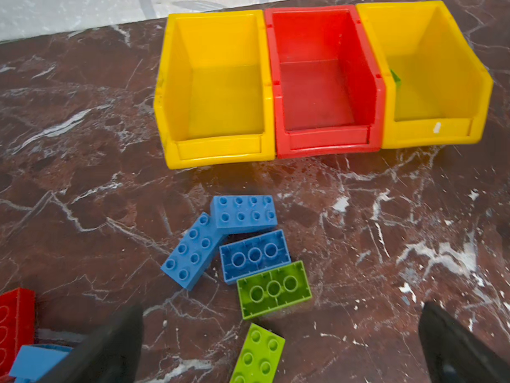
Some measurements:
If every pixel's y were replaced by height minus y, which side would the yellow bin located at (x=437, y=81) land on, left or right?
=> right
Which of the blue lego located at (x=258, y=254) or the green brick located at (x=261, y=354) has the larger y coordinate if y increases downward in the image?
=> the green brick
